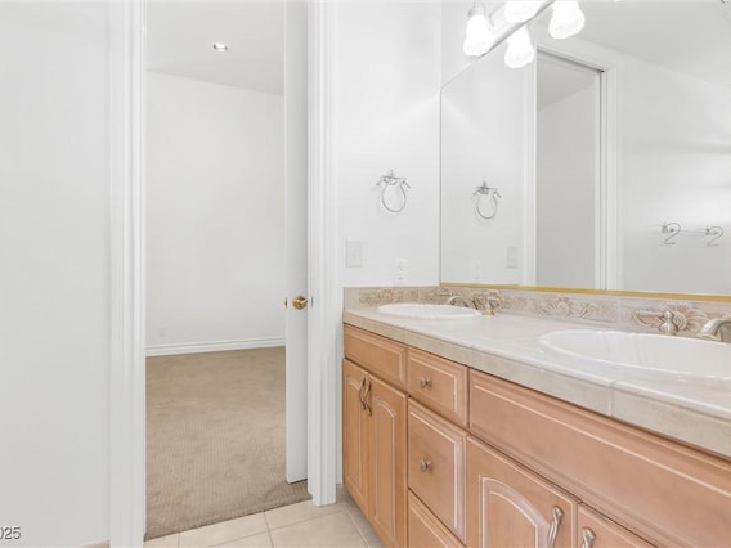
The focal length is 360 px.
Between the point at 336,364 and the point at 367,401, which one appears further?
the point at 336,364

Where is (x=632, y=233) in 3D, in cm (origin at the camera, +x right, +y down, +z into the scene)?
(82, -12, 114)

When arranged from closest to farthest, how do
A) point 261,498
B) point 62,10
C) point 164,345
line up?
point 62,10 → point 261,498 → point 164,345

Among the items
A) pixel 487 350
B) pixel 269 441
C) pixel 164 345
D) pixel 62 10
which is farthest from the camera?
pixel 164 345

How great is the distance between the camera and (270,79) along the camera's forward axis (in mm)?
4259

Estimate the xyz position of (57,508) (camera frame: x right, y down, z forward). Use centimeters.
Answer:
(-113, 86, 131)

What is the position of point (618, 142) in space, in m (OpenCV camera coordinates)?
(0.80, -0.42, 1.18)

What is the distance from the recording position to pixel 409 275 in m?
1.86

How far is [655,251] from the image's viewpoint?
42.1 inches

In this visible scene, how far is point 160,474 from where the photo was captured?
1.85 meters

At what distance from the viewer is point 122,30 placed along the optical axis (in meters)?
1.33

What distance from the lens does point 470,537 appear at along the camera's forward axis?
879 mm

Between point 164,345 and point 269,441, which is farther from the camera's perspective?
point 164,345

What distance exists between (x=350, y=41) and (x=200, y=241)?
3.32 metres

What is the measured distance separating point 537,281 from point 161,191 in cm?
414

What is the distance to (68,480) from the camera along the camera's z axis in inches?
52.1

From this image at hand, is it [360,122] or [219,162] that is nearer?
[360,122]

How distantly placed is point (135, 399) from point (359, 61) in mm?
1751

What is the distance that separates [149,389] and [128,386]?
79.8 inches

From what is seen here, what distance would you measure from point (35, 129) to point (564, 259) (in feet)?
6.44

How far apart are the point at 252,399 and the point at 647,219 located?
275 centimetres

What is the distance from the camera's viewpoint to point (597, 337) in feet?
3.21

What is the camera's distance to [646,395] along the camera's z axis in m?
0.52
